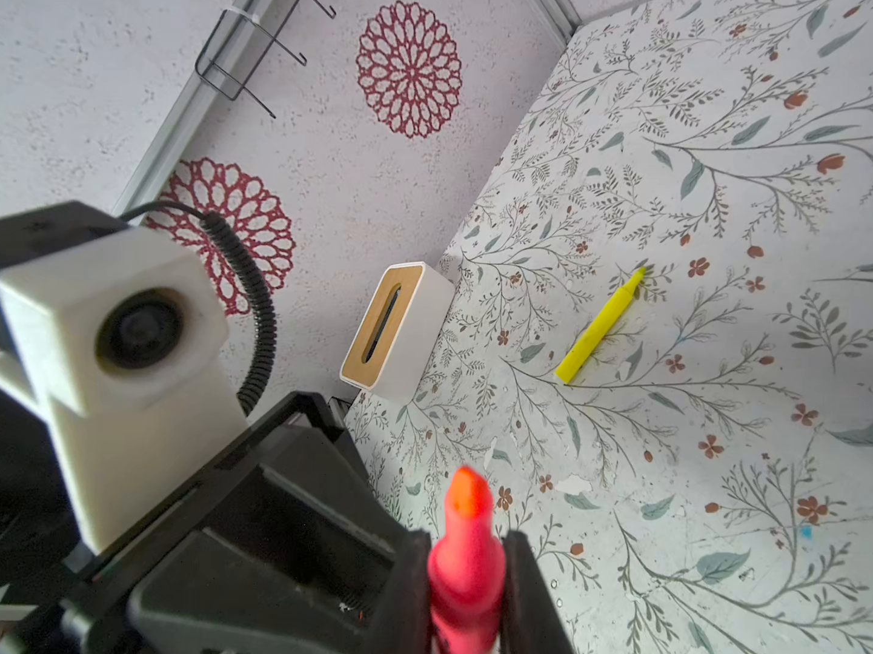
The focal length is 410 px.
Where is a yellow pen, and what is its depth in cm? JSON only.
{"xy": [623, 296], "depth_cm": 36.0}
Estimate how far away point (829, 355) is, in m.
0.246
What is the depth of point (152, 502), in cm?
12.4
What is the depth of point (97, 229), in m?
0.096
